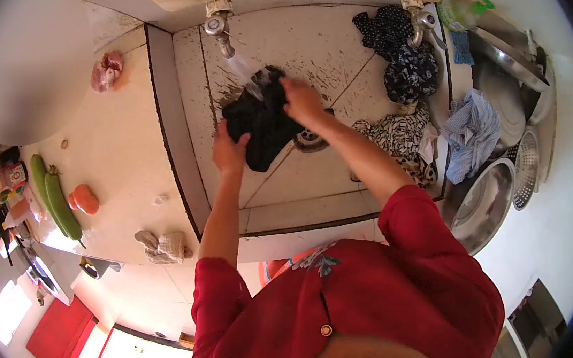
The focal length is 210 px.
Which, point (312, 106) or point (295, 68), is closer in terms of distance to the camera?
point (312, 106)

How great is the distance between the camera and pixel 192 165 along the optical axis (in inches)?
21.51

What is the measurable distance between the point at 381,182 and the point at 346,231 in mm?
201

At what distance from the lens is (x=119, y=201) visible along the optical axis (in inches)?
17.71

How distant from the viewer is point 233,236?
0.406m

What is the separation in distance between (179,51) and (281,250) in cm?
58.7

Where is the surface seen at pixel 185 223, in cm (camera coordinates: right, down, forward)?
(-24.9, 11.3, 48.0)

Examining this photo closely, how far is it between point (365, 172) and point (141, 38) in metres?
0.525

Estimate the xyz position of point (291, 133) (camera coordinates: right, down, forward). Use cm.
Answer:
(1.3, -12.0, 55.5)

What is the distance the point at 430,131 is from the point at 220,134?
0.545m

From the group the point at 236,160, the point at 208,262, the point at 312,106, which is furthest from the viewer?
the point at 236,160

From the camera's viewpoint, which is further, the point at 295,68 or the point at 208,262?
the point at 295,68

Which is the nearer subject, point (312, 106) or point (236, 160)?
point (312, 106)

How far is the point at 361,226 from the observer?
0.485 meters

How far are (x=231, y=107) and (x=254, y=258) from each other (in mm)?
412

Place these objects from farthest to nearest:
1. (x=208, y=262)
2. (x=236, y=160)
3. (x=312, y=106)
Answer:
(x=236, y=160) > (x=312, y=106) > (x=208, y=262)

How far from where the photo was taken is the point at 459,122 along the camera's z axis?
37.8 centimetres

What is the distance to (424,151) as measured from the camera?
502mm

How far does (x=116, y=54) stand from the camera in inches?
11.72

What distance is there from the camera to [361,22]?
0.416 m

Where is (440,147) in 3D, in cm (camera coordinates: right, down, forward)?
(43.4, -8.4, 48.1)

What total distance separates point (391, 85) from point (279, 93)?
0.283 metres

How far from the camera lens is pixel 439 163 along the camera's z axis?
494mm
